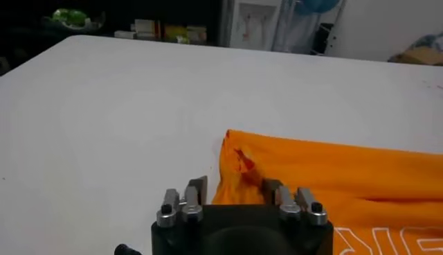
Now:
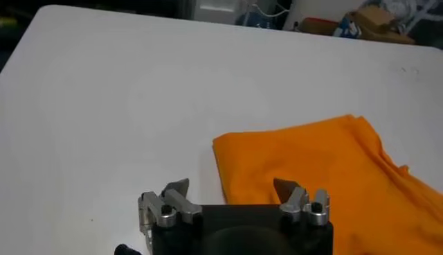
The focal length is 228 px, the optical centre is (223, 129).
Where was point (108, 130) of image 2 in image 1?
[67, 110]
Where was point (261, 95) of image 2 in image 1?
[241, 94]
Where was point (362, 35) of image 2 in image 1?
hidden
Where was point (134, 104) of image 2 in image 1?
[104, 94]
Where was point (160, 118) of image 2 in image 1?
[122, 105]
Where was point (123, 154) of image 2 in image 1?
[69, 129]
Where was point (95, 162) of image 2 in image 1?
[39, 132]
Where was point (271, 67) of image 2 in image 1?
[263, 74]
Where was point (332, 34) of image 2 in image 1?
hidden
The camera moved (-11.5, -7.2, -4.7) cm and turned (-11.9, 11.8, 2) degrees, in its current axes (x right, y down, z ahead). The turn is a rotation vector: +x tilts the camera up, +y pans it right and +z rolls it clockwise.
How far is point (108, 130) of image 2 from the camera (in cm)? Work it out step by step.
Match in image 1: (67, 110)
Lens distortion: small
With the camera's turn undone = (67, 110) rotated by (11.9, -11.8, -2) degrees = (-26, 60)
Parallax in x = -26 − 108 = -134 px
Pixels from centre = -26 − 223 = -249 px
Depth = (focal length × move right − pixels from centre × move ahead) ÷ parallax = (228 × (-11.5) − (-249) × (-4.7)) ÷ (-134) = (-2622 − 1170.3) ÷ (-134) = -3792.3 ÷ (-134) = 28.3 cm
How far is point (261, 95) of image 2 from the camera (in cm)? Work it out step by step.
Match in image 1: (241, 94)
Lens distortion: small
With the camera's turn undone = (241, 94) rotated by (11.9, -11.8, -2) degrees = (191, 43)
Parallax in x = 191 − 261 = -70 px
Pixels from centre = 191 − 223 = -32 px
Depth = (focal length × move right − pixels from centre × move ahead) ÷ parallax = (228 × (-11.5) − (-32) × (-4.7)) ÷ (-70) = (-2622 − 150.4) ÷ (-70) = -2772.4 ÷ (-70) = 39.6 cm
